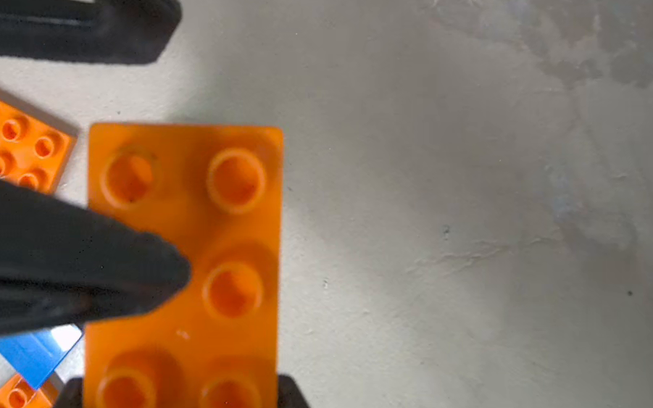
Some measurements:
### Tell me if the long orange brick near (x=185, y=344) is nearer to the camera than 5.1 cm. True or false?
false

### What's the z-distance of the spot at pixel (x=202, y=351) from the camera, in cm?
Looking through the camera, the spot at pixel (x=202, y=351) is about 8.4 cm away.

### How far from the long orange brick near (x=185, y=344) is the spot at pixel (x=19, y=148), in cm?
The actual distance between the spot at pixel (x=19, y=148) and the long orange brick near (x=185, y=344) is close to 15.2 cm.

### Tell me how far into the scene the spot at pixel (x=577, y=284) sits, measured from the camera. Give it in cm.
The depth of the spot at pixel (x=577, y=284) is 24.9 cm.

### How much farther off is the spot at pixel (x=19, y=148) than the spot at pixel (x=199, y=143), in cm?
The front-to-back separation from the spot at pixel (x=199, y=143) back to the spot at pixel (x=19, y=148) is 10.1 cm.

